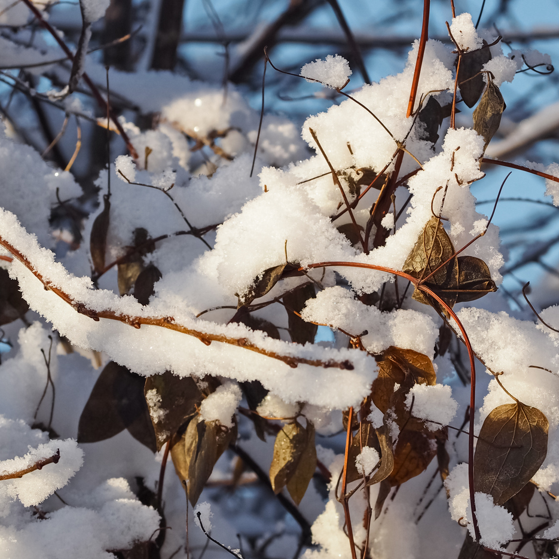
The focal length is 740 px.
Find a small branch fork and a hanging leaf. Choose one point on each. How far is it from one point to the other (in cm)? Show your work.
Small branch fork: at (83, 307), depth ≈ 43.6 cm
Hanging leaf: at (509, 449), depth ≈ 44.0 cm
Difference in the image plane ≈ 26.6 cm
Depth difference = 44.0 − 43.6 = 0.4 cm
Total distance = √(difference in the image plane² + depth difference²) = √(26.6² + 0.4²) = 26.6 cm
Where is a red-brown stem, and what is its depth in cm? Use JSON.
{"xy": [470, 360], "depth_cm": 42.5}
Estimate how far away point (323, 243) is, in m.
0.463
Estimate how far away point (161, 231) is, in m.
0.574
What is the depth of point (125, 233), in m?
0.572
